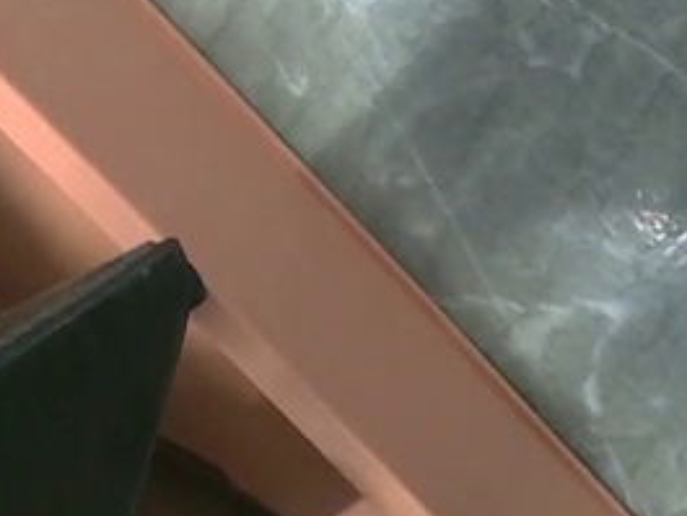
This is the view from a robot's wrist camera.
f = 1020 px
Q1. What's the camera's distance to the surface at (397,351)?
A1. Around 7.0 in.

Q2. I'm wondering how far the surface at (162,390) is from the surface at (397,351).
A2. Approximately 1.8 in.

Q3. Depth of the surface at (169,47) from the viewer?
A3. Close to 7.2 in.

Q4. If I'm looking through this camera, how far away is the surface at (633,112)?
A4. The depth is 6.3 in.

